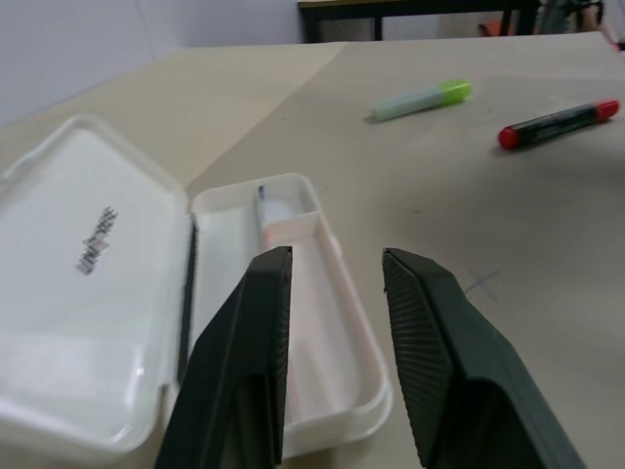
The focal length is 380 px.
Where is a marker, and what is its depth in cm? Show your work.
Pixel: (452, 92)
Edges: (372, 112), (471, 87)
Span in the image = sqrt((471 - 372)^2 + (112 - 87)^2) = 102 px
True span ≈ 11.5 cm
Distance = focal length * true span / span in the image = 380 * 11.5 / 102 = 42.8 cm
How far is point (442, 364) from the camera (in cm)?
6.1
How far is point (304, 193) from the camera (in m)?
0.293
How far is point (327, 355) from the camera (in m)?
0.182
